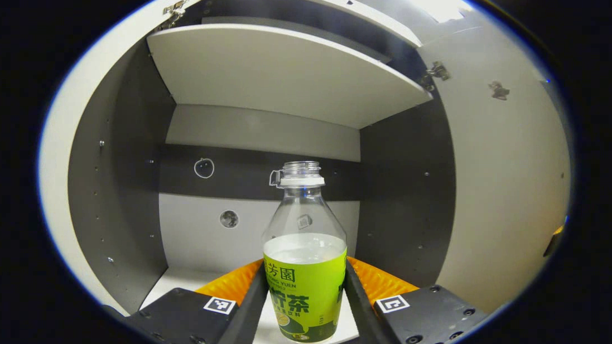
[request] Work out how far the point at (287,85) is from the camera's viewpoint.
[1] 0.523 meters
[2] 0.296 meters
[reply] [2] 0.296 meters
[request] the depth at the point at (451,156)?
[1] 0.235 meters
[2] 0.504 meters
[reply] [1] 0.235 meters
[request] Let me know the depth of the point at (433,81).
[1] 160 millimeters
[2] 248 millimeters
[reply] [2] 248 millimeters
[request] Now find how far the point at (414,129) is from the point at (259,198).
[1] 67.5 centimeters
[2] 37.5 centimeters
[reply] [2] 37.5 centimeters
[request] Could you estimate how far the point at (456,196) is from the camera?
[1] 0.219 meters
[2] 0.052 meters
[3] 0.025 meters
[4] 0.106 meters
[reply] [1] 0.219 meters
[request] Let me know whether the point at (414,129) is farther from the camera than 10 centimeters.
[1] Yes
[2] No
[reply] [1] Yes
